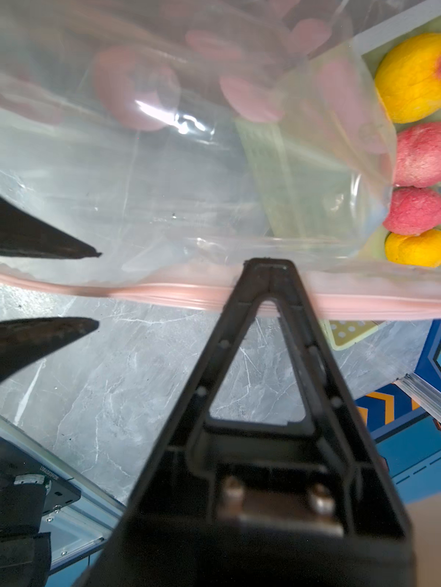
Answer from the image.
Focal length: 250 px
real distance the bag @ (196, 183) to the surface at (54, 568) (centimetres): 80
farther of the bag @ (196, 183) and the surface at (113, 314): surface at (113, 314)
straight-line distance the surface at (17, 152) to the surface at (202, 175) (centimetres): 14
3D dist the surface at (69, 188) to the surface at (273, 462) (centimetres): 24
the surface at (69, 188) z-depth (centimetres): 22
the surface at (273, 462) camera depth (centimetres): 7
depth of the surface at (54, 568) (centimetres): 53
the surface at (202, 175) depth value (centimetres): 24
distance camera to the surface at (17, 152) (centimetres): 19
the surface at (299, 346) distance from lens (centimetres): 8
